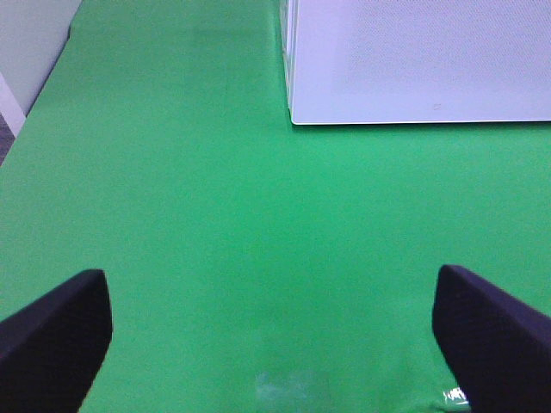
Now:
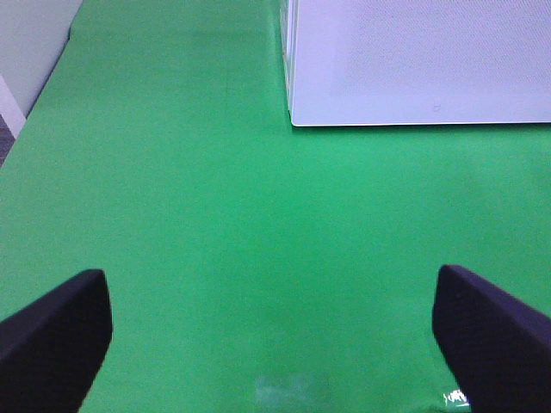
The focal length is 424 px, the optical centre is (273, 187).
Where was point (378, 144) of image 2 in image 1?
[378, 143]
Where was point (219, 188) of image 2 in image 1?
[220, 187]
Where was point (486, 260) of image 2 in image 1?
[487, 259]
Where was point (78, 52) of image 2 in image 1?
[78, 50]
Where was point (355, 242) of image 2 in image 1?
[356, 241]
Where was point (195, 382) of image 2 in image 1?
[196, 381]
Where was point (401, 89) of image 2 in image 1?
[402, 88]
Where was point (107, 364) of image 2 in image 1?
[108, 363]
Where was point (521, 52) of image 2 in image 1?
[522, 51]
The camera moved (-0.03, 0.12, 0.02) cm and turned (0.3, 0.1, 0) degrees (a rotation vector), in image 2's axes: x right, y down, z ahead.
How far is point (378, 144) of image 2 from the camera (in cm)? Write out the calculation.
Same point in image 1: (378, 143)
Lens distortion: small
Corrected for the turn = (378, 143) rotated by (-0.3, -0.1, 0) degrees = (377, 145)
Disparity in x = 377 - 378 = -1 px, too small to triangulate
Depth ~ 53.9 cm
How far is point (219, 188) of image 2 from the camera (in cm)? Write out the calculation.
Same point in image 1: (220, 187)
Lens distortion: small
Corrected for the turn = (220, 187) rotated by (-0.3, -0.1, 0) degrees = (219, 189)
Disparity in y = 189 - 188 = 1 px, too small to triangulate
Depth ~ 48.7 cm
